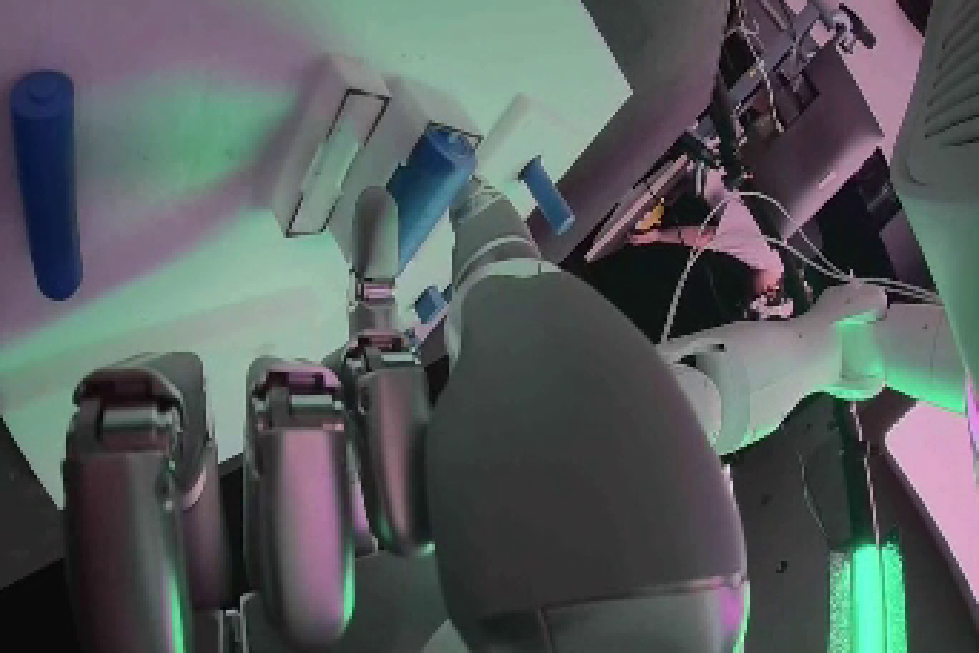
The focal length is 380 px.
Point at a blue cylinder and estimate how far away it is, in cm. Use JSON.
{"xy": [439, 164], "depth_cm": 13.5}
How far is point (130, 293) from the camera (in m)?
0.114
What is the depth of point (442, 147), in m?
0.133
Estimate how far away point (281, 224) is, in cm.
13.6
